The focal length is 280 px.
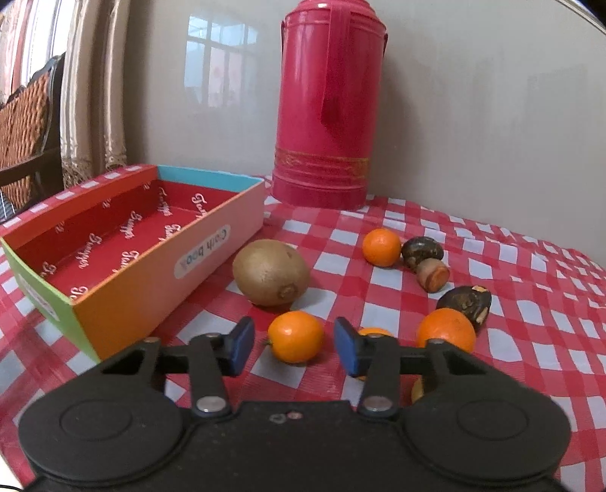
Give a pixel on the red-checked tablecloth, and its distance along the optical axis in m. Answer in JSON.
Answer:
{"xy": [530, 341], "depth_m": 0.183}

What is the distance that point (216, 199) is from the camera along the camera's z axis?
0.337 metres

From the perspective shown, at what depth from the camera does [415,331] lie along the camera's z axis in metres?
0.199

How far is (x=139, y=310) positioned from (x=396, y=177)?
468 mm

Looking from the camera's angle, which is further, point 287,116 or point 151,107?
point 151,107

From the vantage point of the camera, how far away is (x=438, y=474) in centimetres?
3.4

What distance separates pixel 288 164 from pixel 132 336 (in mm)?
308

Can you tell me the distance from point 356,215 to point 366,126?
0.426ft

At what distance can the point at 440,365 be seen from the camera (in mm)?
71

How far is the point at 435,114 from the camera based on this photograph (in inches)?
15.95

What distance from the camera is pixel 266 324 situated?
0.648 ft

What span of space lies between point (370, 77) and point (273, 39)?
25.8 cm

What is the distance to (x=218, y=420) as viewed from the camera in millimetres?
51

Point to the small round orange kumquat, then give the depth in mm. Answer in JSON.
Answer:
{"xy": [295, 336], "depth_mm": 159}

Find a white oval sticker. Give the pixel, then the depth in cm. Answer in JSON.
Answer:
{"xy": [202, 253], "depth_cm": 21.6}

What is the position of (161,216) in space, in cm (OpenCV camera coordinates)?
(-17.3, -5.2, 33.5)

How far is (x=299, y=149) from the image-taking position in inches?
14.42

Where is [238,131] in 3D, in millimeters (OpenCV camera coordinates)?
(-118, -262, 542)

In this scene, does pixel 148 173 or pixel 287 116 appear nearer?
pixel 148 173

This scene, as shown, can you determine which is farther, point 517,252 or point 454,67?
point 454,67
